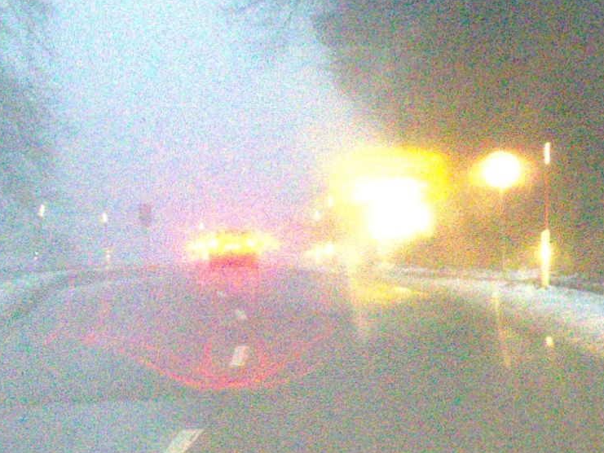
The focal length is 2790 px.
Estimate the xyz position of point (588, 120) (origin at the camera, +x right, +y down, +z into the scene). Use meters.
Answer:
(4.91, -1.81, 47.80)

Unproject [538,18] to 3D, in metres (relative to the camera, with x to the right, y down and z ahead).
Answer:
(4.96, -4.35, 58.55)

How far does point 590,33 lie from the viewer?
5872 centimetres

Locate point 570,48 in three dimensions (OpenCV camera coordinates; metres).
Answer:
(4.62, -3.05, 47.86)

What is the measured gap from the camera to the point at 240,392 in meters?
23.5

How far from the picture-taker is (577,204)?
47916mm

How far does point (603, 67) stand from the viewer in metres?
47.8

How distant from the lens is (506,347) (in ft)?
157

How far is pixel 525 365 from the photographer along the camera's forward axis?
48009 mm

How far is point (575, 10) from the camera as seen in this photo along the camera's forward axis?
58.5m

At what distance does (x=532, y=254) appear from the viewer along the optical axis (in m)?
48.0

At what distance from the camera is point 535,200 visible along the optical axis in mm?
47969
